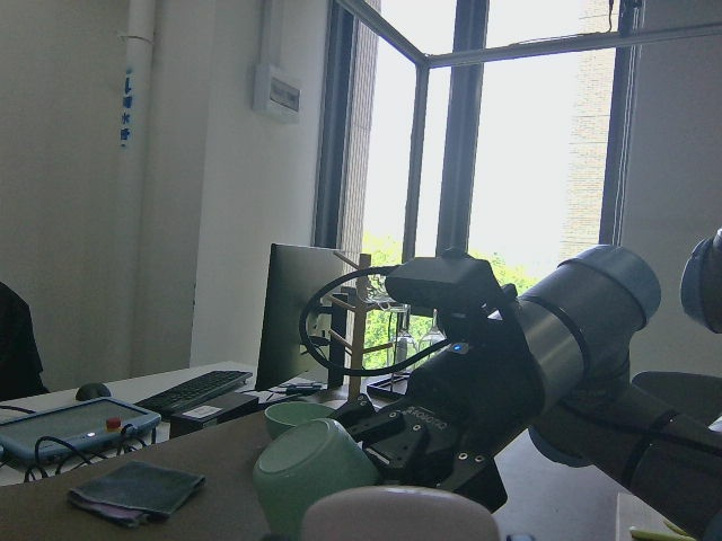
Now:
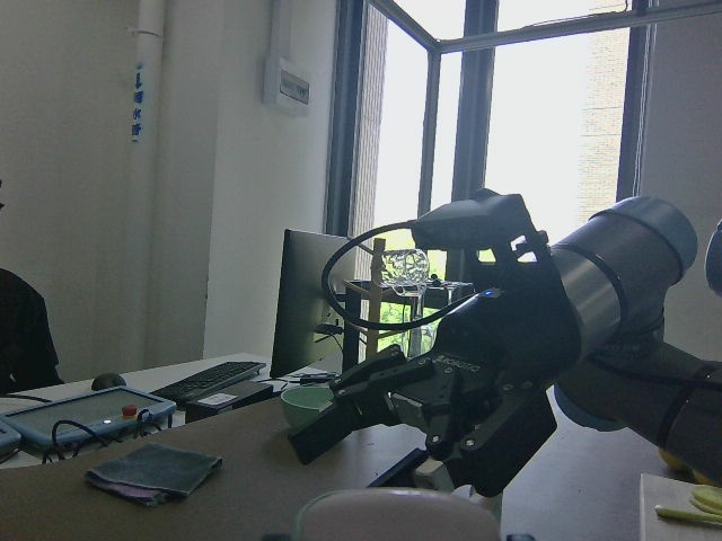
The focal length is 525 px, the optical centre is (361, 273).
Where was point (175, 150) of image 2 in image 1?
[164, 156]
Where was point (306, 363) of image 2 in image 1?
[292, 375]
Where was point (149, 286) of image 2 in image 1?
[136, 292]
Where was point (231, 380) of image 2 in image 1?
[217, 390]
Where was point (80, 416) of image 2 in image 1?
[64, 428]
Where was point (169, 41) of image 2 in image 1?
[160, 46]
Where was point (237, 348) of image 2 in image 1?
[224, 355]
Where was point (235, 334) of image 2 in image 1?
[222, 340]
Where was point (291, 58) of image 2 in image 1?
[282, 65]
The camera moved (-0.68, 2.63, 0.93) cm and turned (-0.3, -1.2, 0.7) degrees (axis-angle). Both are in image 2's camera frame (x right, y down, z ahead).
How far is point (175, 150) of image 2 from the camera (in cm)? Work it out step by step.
Match in image 1: (164, 156)
Lens distortion: small
With the camera's turn undone = (164, 156) rotated by (0.3, 1.2, -0.7) degrees = (175, 156)
Disparity in y = 156 - 150 = 6 px, too small to triangulate
Estimated depth: about 245.0 cm
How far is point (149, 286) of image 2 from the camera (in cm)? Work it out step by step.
Match in image 1: (136, 292)
Lens distortion: small
With the camera's turn undone = (136, 292) rotated by (0.3, 1.2, -0.7) degrees = (149, 292)
Disparity in y = 292 - 286 = 6 px, too small to triangulate
Estimated depth: about 253.9 cm
